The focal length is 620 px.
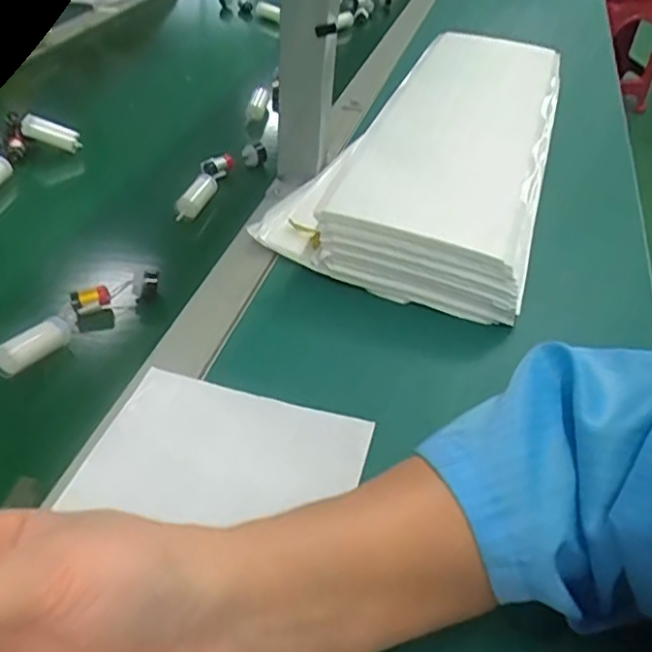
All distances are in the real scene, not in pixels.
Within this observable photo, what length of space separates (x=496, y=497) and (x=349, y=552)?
0.222ft

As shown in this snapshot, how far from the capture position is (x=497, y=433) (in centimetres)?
27.1

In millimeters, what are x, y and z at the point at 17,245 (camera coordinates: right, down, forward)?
(-280, -73, 556)

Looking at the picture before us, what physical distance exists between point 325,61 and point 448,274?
0.670 feet

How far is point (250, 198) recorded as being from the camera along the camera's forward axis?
607 mm

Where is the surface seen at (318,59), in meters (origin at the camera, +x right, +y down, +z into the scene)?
(-0.006, -0.216, 0.502)

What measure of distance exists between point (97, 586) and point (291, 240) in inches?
14.15

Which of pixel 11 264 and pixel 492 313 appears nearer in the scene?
pixel 492 313

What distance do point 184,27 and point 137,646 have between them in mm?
1022

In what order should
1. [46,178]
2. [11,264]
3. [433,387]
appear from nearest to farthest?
1. [433,387]
2. [11,264]
3. [46,178]

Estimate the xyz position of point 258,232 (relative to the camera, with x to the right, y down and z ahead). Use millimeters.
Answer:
(-55, -75, 501)

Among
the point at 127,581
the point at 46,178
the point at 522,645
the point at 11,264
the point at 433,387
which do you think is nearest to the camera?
the point at 127,581

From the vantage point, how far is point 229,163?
1.946 ft

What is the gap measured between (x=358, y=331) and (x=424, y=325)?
0.168 ft

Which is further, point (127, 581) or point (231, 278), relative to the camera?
point (231, 278)

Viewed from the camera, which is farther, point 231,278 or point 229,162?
point 229,162

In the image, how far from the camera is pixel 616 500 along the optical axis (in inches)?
9.52

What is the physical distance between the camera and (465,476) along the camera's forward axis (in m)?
0.256

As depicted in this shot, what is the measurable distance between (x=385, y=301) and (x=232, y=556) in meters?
0.299

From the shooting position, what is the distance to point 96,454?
0.355 m

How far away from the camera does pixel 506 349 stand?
0.460m

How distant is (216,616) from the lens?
194 mm

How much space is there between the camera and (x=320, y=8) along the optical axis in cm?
47.3
